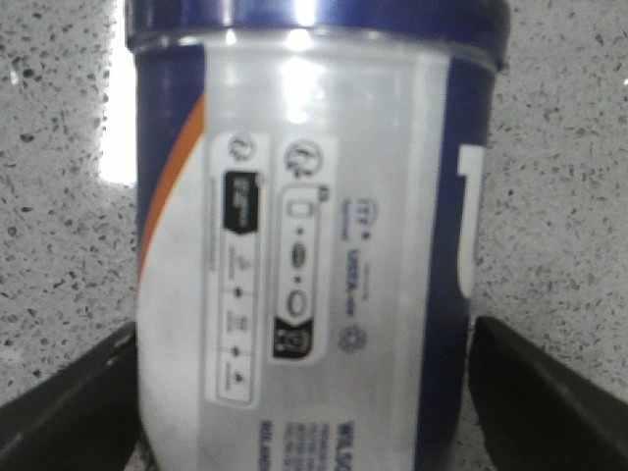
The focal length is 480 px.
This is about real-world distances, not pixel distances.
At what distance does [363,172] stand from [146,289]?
40 mm

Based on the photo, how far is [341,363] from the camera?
0.075 metres

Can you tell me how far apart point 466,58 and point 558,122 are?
9.9cm

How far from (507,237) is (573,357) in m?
0.052

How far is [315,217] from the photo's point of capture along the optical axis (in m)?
0.070

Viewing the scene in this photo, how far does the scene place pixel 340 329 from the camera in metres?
0.074

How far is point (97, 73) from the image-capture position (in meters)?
0.132

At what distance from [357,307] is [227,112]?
3.5cm

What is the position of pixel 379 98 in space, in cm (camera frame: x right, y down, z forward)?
(1.0, -1.8, 6.9)

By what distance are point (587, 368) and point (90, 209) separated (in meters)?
0.174

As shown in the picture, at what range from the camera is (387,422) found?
79 mm

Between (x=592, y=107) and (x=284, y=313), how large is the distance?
0.446ft

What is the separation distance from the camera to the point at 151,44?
71 millimetres

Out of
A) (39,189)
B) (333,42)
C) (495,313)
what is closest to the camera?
(333,42)

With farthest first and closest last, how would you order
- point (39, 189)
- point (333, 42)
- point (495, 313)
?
point (495, 313) → point (39, 189) → point (333, 42)

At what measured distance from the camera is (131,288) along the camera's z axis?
0.144 m

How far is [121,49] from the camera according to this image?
0.132 meters

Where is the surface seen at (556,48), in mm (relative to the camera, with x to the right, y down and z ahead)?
(76, -54, 151)

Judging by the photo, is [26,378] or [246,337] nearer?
[246,337]

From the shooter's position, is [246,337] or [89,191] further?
[89,191]

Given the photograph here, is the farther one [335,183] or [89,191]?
[89,191]

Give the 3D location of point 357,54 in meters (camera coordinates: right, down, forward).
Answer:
(0.006, -0.023, 0.067)

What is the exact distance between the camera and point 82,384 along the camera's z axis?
8.5 centimetres
